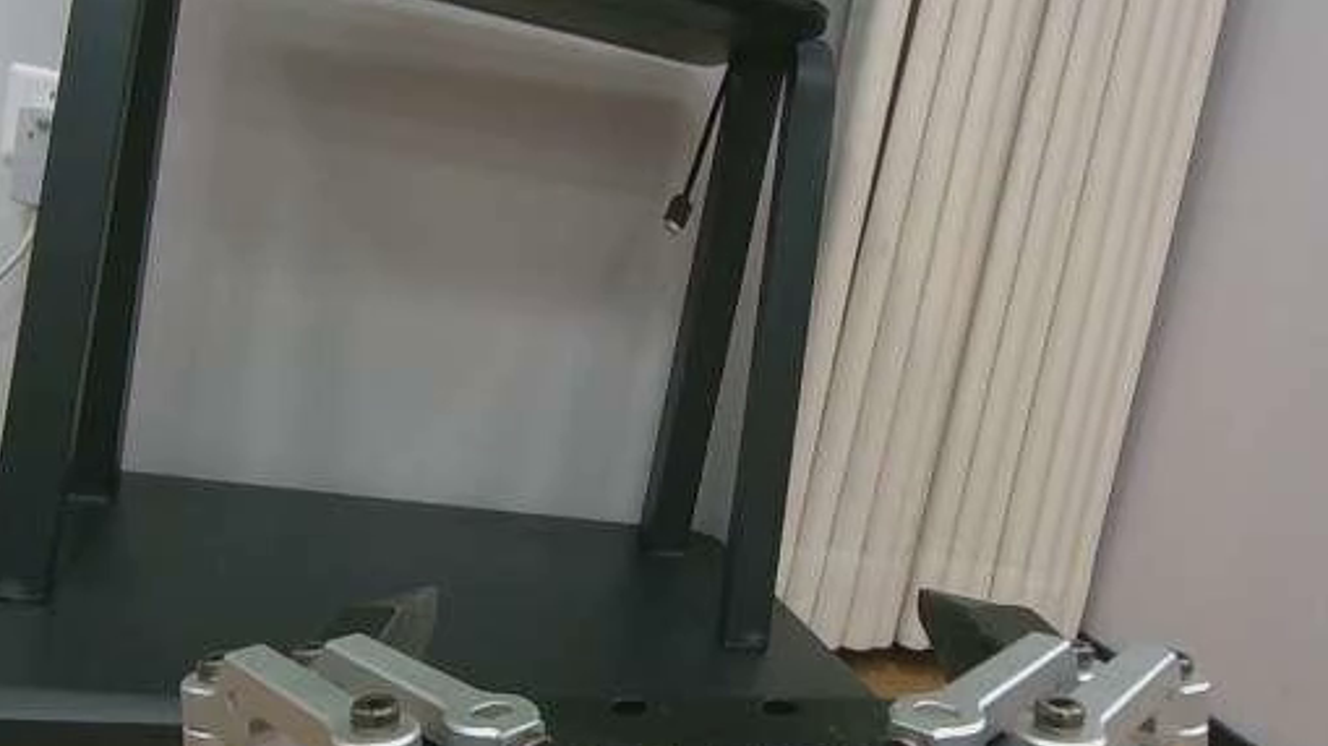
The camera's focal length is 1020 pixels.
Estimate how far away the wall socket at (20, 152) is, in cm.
90.8
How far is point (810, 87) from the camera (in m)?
0.826
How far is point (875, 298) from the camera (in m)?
0.970
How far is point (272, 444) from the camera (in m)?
1.009
